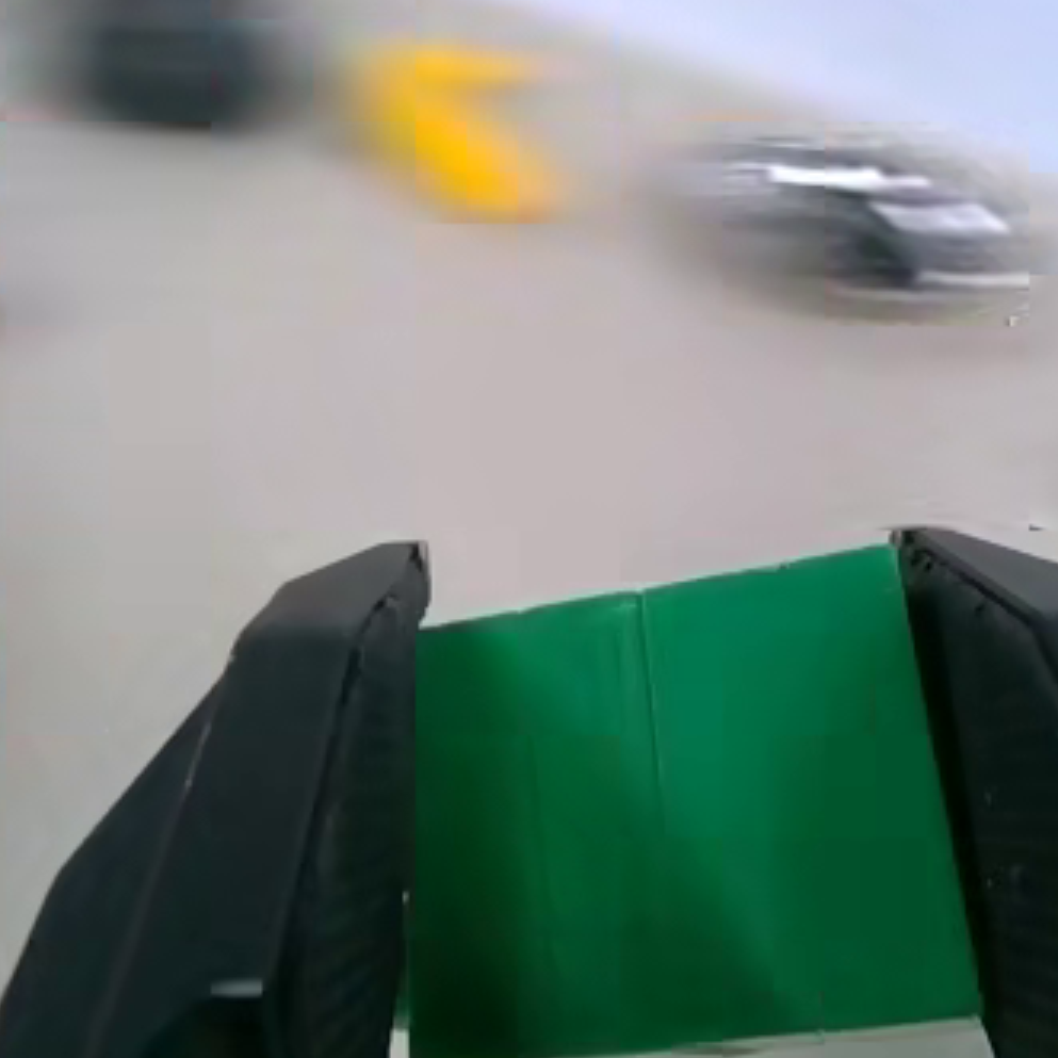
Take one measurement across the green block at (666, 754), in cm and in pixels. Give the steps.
True size ≈ 3.2 cm
Edges: (648, 589), (698, 1046)
Size in pixels = √((698 - 648)² + (1046 - 589)²) = 460 px
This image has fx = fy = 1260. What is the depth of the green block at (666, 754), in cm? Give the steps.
Distance from the camera = focal length × true size / size in pixels = 1260 × 3.2 / 460 = 8.8 cm
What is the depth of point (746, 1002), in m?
0.082
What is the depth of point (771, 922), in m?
0.083
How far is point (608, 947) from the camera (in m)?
0.085
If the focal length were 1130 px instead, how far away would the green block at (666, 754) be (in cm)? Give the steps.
Distance from the camera = focal length × true size / size in pixels = 1130 × 3.2 / 460 = 7.9 cm
